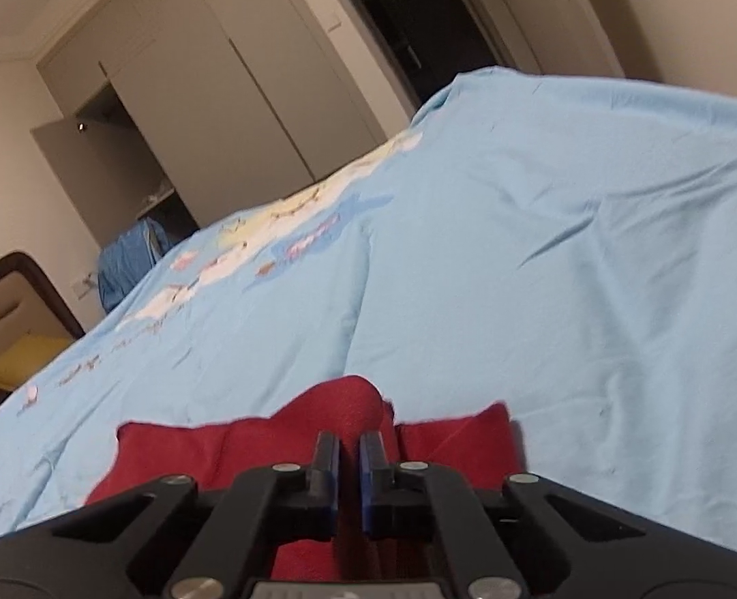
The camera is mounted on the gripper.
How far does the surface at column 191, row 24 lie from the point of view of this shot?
around 102.0in
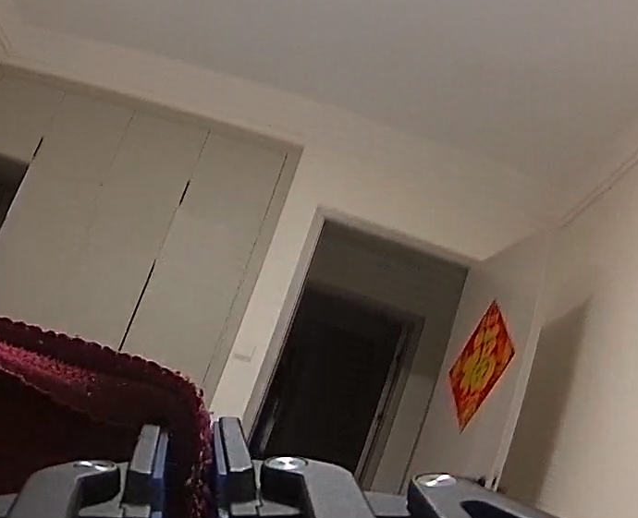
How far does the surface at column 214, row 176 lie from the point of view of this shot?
around 135.5in
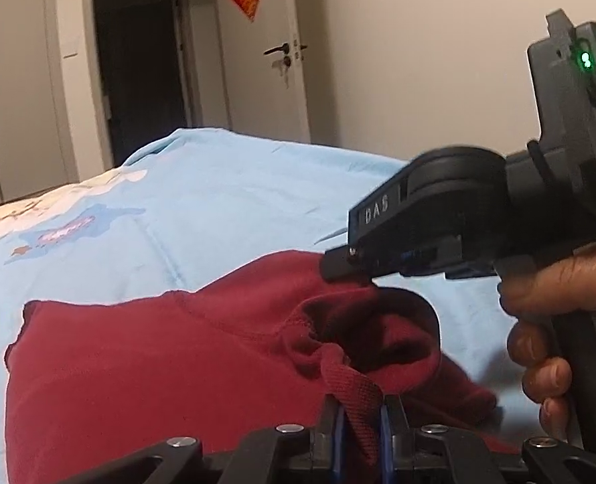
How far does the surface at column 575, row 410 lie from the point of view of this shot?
around 6.2in
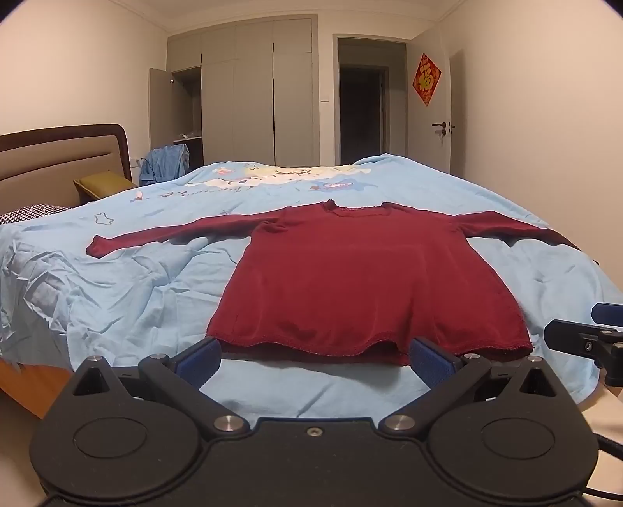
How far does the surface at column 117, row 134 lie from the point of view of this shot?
around 69.9in
